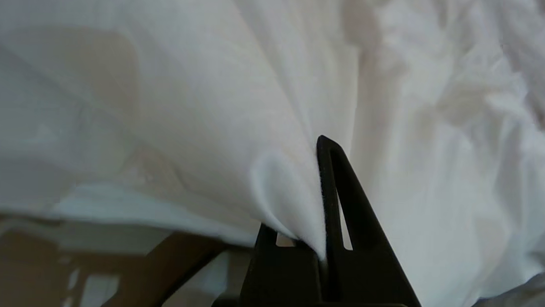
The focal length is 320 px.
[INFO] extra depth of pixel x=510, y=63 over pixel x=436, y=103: 291 millimetres
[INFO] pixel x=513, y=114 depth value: 537 millimetres
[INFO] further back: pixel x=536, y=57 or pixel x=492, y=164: pixel x=536, y=57
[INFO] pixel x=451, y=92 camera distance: 570 millimetres
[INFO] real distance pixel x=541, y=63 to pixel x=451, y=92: 457 millimetres
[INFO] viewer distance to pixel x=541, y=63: 808 millimetres
